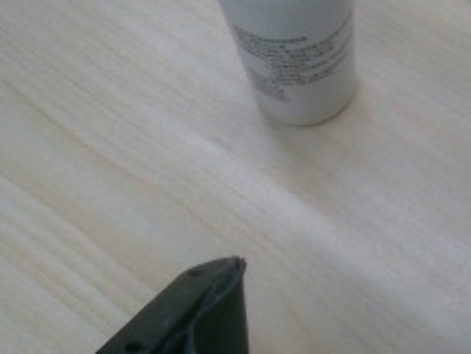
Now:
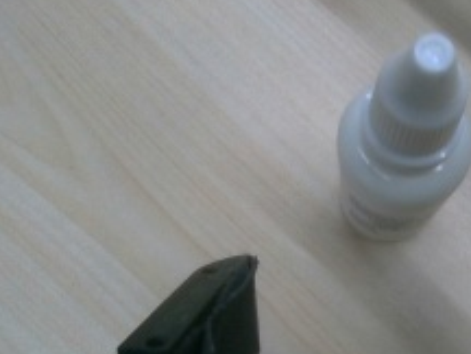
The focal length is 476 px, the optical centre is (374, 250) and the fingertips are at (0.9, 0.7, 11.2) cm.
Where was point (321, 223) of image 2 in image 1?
[237, 119]
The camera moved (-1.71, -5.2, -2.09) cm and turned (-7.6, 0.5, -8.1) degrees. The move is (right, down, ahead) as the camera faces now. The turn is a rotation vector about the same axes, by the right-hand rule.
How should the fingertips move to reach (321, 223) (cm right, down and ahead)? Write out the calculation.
In image 1: (237, 119)
Lens distortion: small
Corrected for the turn = (237, 119) rotated by (7.6, -0.5, 8.1) degrees = (251, 28)
Parallax in y = 28 − 223 = -195 px
Pixels from centre = 28 − 250 = -222 px
Depth = (focal length × move down − pixels from centre × move ahead) / parallax = (476 × (-5.2) − (-222) × (-2.09)) / (-195) = (-2475.2 − 463.98) / (-195) = -2939.18 / (-195) = 15.1 cm
Right of the camera = (x − centre x) × depth / focal length = (321 − 374) × 15.1 / 476 = -1.7 cm
Down from the camera = (y − centre y) × depth / focal length = (223 − 250) × 15.1 / 476 = -0.9 cm
Offset = (right, down, depth) − fingertips = (-1.7, -0.9, 15.1) − (0.9, 0.7, 11.2) = (-2.6, -1.6, 3.9) cm
Would the fingertips close on that exact spot? no
